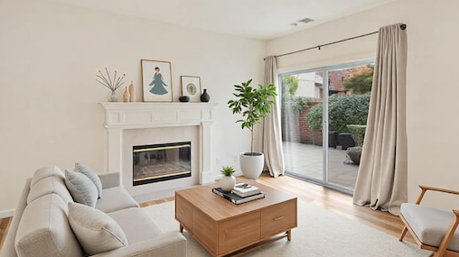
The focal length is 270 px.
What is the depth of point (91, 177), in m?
2.75
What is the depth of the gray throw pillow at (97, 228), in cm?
145.3
